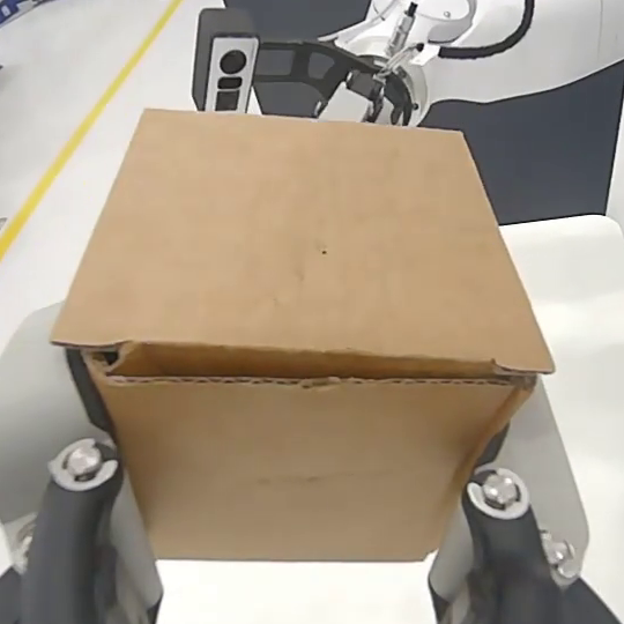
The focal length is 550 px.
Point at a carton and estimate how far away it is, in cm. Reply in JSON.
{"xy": [299, 244], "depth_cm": 10.6}
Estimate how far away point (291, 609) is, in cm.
47.2
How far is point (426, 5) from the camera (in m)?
0.364
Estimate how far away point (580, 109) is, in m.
1.093
